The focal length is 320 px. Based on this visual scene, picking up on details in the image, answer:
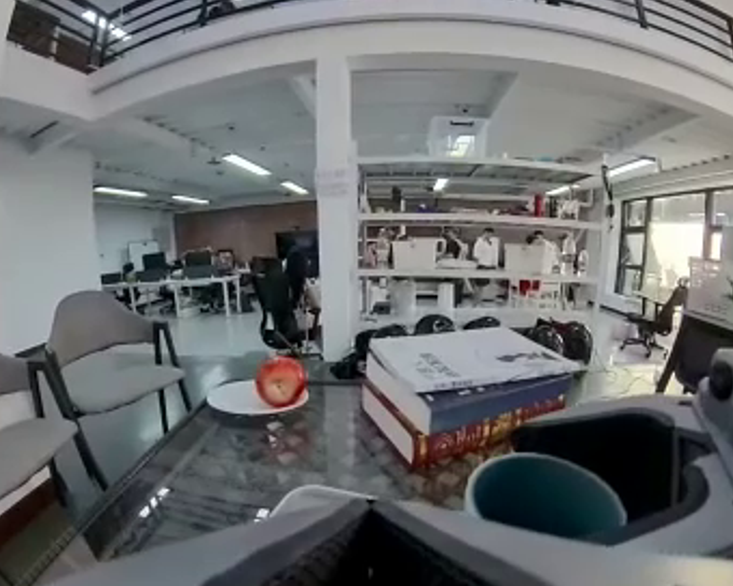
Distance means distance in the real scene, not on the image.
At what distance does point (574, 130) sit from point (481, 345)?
468.5cm

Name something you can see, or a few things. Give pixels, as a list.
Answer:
- cup (548, 496)

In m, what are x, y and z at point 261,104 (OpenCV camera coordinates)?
(-1.145, -2.134, 3.390)

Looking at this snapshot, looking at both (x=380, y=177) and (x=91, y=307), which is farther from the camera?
(x=380, y=177)

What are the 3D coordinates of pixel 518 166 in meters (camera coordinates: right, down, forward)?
(1.119, -0.962, 2.284)

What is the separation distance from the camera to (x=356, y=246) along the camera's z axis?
2.47m

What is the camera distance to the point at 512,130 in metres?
4.01

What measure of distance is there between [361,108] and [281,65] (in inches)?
61.28

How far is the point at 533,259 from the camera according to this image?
232.5 centimetres

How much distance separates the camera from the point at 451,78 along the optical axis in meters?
2.93

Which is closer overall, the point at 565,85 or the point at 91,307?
the point at 91,307

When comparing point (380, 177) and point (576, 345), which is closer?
point (576, 345)

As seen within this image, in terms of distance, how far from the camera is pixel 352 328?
8.149ft

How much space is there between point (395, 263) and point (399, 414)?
212.1cm

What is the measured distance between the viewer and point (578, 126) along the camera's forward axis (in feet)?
11.76

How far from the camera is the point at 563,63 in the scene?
2031 millimetres

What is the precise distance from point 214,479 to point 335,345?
7.132 ft

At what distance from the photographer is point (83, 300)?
1.17m
